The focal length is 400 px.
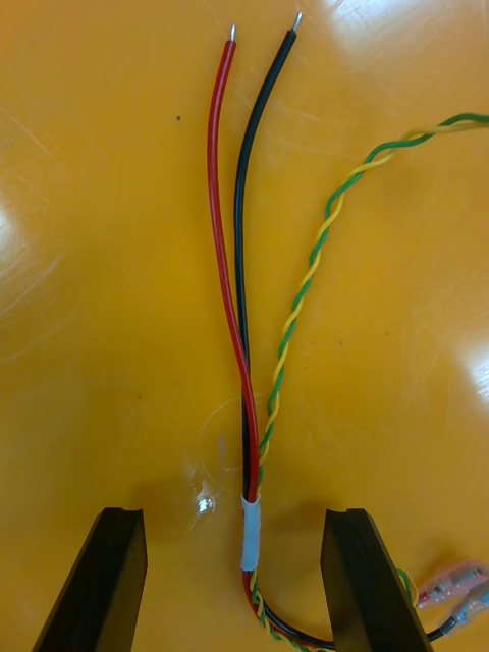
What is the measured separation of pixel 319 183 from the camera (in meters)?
0.08

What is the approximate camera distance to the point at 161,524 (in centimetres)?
10.8

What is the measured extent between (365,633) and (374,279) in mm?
67

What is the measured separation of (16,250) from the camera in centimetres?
8.4

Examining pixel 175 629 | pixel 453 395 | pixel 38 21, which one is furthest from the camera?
pixel 175 629

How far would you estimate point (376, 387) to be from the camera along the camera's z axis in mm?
97

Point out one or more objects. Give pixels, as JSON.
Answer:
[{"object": "cable", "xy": [246, 336]}, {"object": "taped band", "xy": [252, 530]}]

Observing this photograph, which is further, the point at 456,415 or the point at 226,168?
the point at 456,415

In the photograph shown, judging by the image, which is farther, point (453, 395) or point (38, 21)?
point (453, 395)

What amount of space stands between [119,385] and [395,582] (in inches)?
2.82

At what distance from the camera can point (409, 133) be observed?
0.256ft

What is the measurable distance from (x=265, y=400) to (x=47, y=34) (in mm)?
85

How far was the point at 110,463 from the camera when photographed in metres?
0.10

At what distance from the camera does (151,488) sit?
0.10 meters

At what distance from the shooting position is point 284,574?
0.12 m

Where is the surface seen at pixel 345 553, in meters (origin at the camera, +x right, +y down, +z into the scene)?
(0.024, 0.049, 0.086)

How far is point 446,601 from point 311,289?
10.6cm

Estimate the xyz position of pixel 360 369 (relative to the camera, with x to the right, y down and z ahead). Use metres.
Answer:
(0.029, 0.010, 0.095)
